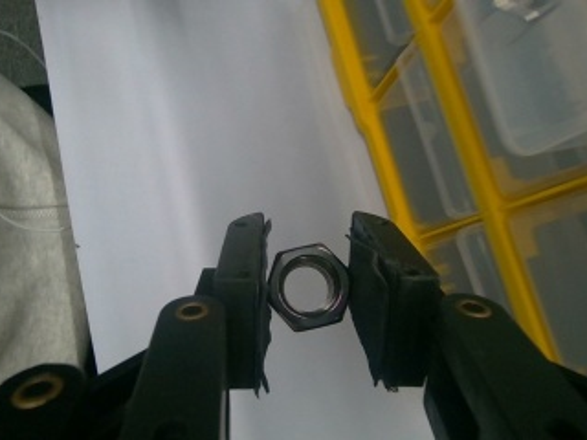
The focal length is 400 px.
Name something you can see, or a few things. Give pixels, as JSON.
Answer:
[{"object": "steel nut", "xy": [309, 286]}]

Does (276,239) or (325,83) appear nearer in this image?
(276,239)

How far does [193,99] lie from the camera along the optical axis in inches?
13.15

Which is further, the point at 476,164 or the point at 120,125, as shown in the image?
the point at 120,125

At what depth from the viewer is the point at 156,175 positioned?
314 millimetres

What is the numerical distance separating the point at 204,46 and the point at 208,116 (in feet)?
0.221

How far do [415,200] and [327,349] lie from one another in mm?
133

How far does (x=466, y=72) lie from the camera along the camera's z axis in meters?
0.232

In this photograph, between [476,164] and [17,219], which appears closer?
[476,164]

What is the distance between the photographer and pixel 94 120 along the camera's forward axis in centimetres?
31.3

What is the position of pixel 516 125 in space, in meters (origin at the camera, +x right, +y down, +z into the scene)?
(0.113, -0.048, 0.207)

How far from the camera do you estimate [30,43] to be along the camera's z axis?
98.1cm

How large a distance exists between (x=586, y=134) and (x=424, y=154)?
11.7 cm

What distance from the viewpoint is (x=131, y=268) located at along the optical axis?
294mm

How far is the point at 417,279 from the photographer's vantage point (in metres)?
0.075

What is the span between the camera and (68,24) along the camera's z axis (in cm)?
32.6

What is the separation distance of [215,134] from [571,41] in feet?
0.793

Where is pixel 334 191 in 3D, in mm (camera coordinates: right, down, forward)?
(34, -24, 341)
